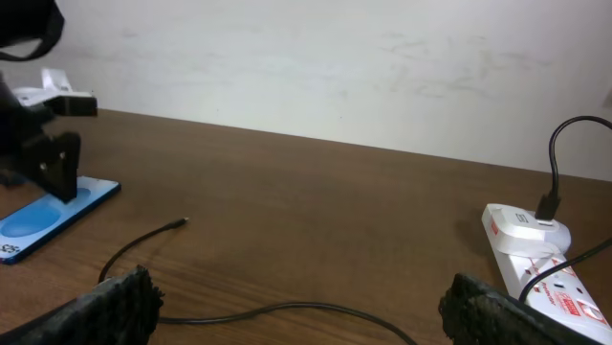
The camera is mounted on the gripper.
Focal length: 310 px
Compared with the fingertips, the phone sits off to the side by 12.3 in to the left.
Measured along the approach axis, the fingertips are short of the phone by 8.8 in.
